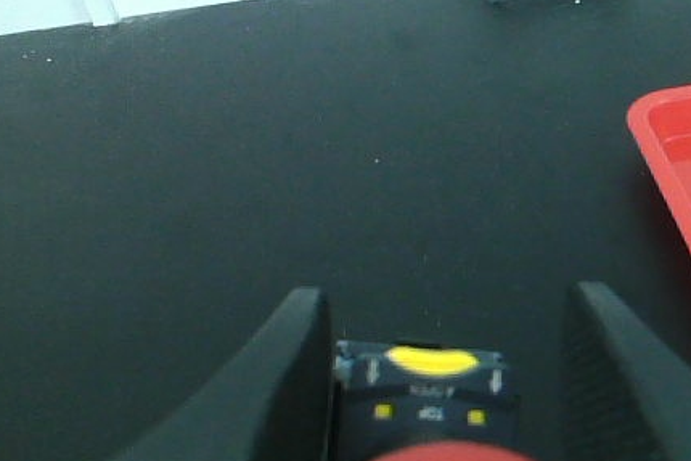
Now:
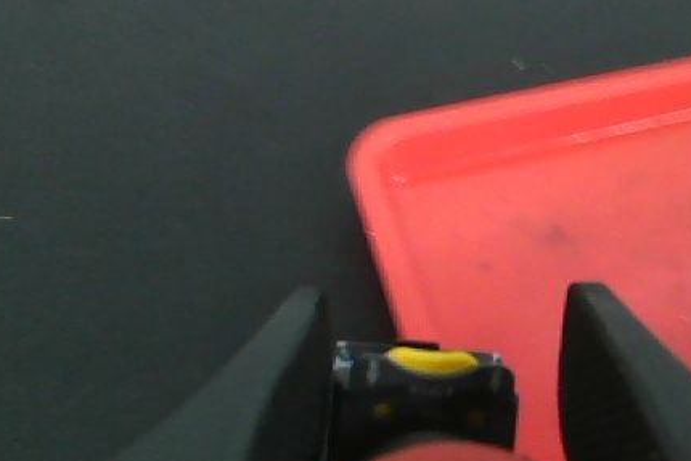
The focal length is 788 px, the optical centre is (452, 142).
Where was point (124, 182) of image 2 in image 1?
[454, 147]
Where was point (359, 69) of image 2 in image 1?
[632, 78]
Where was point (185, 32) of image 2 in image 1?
[496, 63]
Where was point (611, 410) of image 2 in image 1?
on the gripper
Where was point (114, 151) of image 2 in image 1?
[447, 130]
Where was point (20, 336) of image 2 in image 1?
[384, 229]
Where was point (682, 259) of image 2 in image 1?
out of view
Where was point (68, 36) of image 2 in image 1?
[414, 69]
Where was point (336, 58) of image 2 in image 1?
[613, 72]
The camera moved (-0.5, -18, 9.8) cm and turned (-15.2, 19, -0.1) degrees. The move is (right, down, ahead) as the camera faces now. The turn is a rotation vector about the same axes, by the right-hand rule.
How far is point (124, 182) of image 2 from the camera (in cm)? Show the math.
Match in image 1: (454, 147)
Lens distortion: small
Without the rotation = (454, 147) rotated by (15.2, -19, 0.1) degrees = (177, -75)
Parallax in y = -75 − 182 = -257 px
Pixels from centre = -75 − 142 = -217 px
Depth = (focal length × move down − pixels from centre × move ahead) ÷ parallax = (788 × (-18) − (-217) × 9.8) ÷ (-257) = (-14184 − (-2126.6)) ÷ (-257) = -12057.4 ÷ (-257) = 46.9 cm
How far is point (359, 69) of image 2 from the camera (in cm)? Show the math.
Match in image 1: (632, 78)
Lens distortion: small
Without the rotation = (632, 78) rotated by (15.2, -19, 0.1) degrees = (369, -141)
Parallax in y = -141 − 69 = -210 px
Pixels from centre = -141 − 142 = -283 px
Depth = (focal length × move down − pixels from centre × move ahead) ÷ parallax = (788 × (-18) − (-283) × 9.8) ÷ (-210) = (-14184 − (-2773.4)) ÷ (-210) = -11410.6 ÷ (-210) = 54.3 cm
